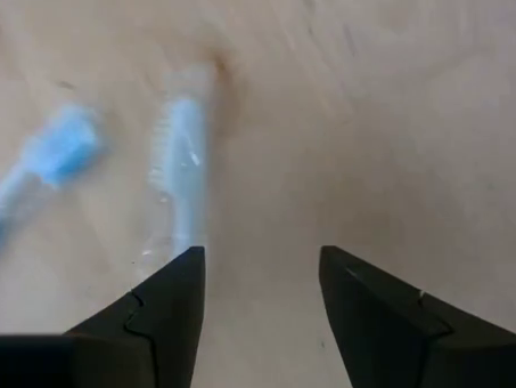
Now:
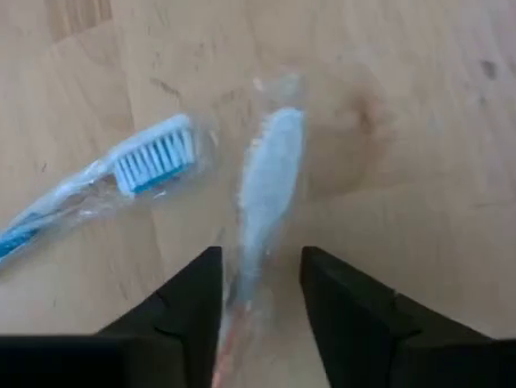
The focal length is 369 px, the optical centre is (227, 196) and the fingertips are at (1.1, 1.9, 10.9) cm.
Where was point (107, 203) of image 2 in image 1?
[41, 196]
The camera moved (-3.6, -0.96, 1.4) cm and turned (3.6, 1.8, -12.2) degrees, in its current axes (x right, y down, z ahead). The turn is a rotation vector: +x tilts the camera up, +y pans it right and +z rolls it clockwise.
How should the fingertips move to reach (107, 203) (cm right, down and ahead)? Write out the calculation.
Same point in image 1: (41, 196)
Lens distortion: small
Corrected for the turn = (41, 196) rotated by (-3.6, -1.8, 12.2) degrees = (28, 178)
Disparity in x = 28 - 107 = -79 px
Pixels from centre = 28 - 227 = -199 px
Depth = (focal length · move right - pixels from centre · move ahead) / disparity = (369 · (-3.6) - (-199) · 1.4) / (-79) = (-1328.4 - (-278.6)) / (-79) = -1049.8 / (-79) = 13.3 cm
Right of the camera = (x - centre x) · depth / focal length = (107 - 227) · 13.3 / 369 = -4.3 cm
Down from the camera = (y - centre y) · depth / focal length = (203 - 196) · 13.3 / 369 = 0.3 cm
Offset = (right, down, depth) - fingertips = (-4.3, 0.3, 13.3) - (1.1, 1.9, 10.9) = (-5.4, -1.6, 2.4) cm
Between the fingers? no
